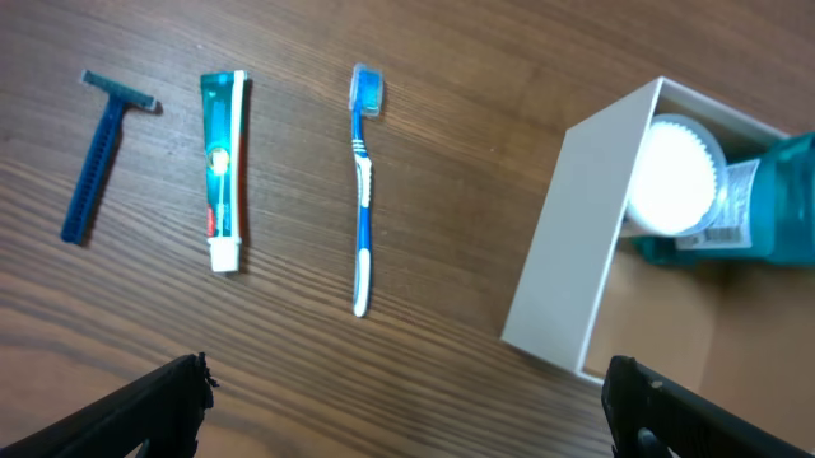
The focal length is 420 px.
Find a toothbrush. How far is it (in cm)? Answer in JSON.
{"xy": [366, 82], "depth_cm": 31.1}
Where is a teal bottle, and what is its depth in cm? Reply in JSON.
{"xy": [762, 230], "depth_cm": 24.4}
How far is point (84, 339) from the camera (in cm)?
27.6
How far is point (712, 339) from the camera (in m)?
0.35
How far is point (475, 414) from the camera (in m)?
0.31
